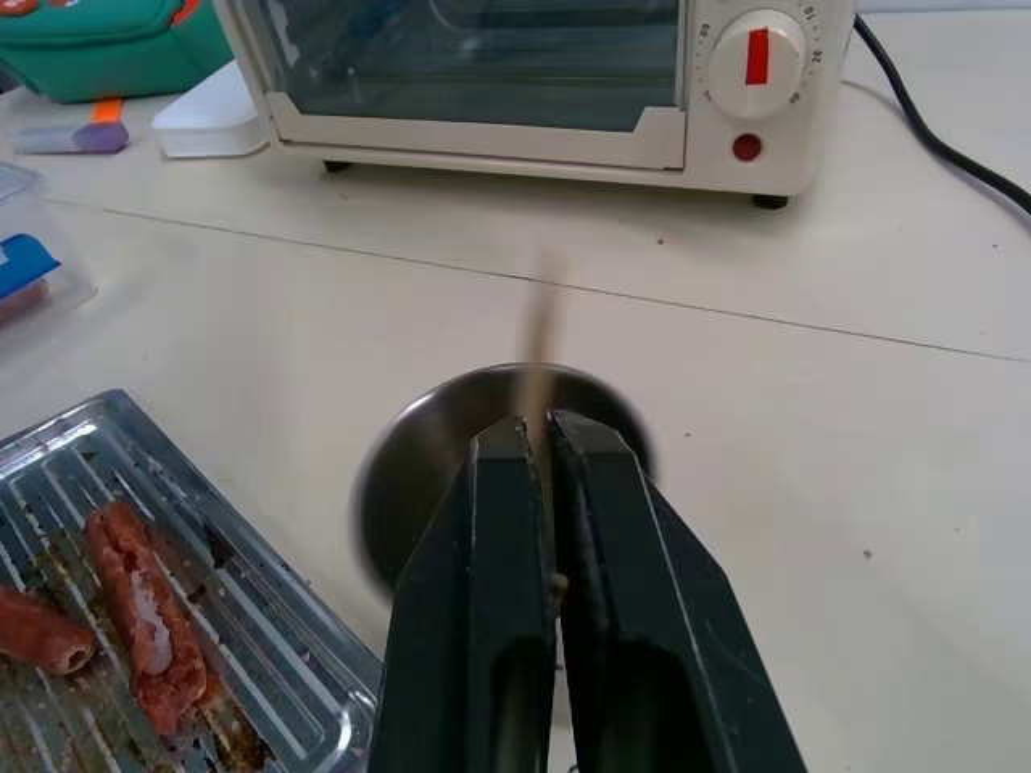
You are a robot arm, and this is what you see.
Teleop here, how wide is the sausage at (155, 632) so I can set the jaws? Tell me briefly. The breadth of the sausage at (155, 632) is about 24 mm.
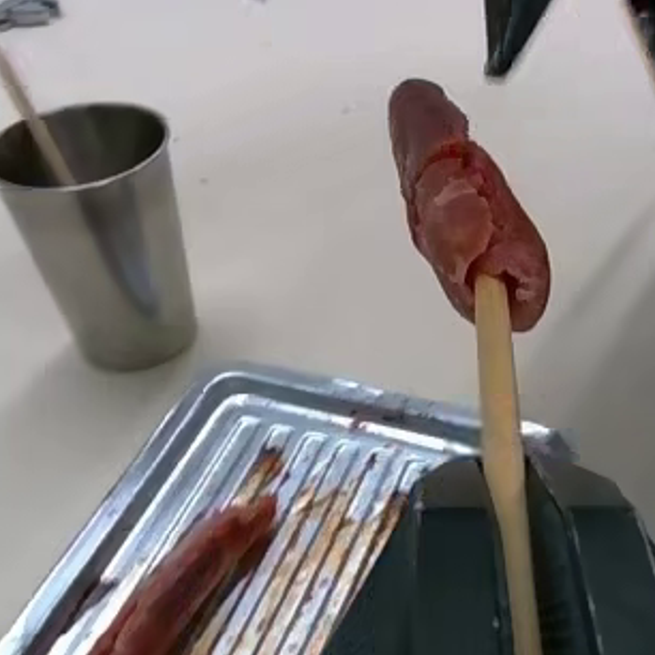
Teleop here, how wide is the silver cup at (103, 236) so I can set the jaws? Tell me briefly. The breadth of the silver cup at (103, 236) is about 51 mm.
